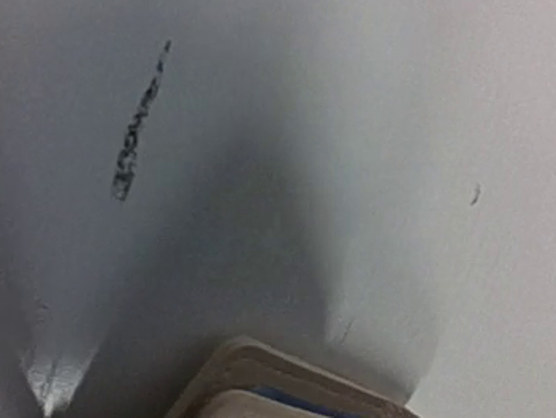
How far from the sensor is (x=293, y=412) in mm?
89

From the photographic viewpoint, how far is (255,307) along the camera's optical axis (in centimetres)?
11.1

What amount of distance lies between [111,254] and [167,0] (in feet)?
0.149

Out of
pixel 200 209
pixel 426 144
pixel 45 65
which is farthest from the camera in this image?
pixel 426 144

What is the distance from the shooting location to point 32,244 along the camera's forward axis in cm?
8.5

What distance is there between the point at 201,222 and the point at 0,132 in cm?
4.0

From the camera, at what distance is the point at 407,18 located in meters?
0.106

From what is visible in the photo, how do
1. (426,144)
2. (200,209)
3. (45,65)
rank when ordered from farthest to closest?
1. (426,144)
2. (200,209)
3. (45,65)

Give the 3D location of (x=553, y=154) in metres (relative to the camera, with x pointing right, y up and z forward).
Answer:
(0.081, 0.015, 0.143)

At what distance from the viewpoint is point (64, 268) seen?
8.9cm

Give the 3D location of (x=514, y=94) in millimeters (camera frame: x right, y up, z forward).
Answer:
(61, 28, 128)

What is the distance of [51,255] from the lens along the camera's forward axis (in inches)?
3.45

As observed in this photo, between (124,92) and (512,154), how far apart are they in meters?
0.101

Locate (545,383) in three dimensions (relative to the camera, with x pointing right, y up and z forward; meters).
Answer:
(0.105, -0.068, 0.186)

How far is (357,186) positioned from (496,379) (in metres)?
0.098

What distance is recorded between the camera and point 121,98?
85 millimetres

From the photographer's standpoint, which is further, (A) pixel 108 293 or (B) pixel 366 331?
(B) pixel 366 331

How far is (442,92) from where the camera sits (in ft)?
0.383

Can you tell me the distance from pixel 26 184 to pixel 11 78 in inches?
0.70

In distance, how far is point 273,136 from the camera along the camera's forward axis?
100 millimetres

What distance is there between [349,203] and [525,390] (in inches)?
4.76

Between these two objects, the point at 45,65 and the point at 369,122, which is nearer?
the point at 45,65
